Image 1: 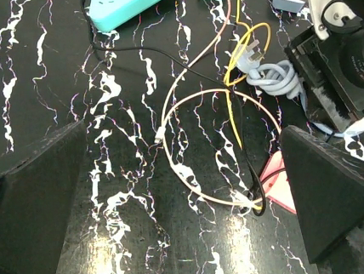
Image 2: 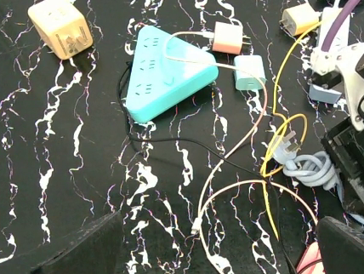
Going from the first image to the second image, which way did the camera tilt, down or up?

Up.

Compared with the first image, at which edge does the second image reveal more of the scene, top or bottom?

Top.

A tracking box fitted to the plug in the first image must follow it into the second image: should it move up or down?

Down.

